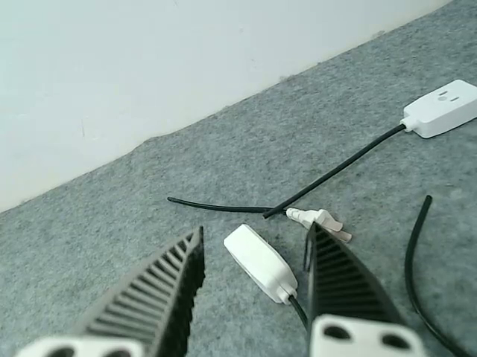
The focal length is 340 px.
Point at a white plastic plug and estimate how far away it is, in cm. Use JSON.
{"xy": [448, 107], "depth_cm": 24.5}
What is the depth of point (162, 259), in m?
0.10
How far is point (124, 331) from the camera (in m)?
0.08
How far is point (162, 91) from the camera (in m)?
0.40
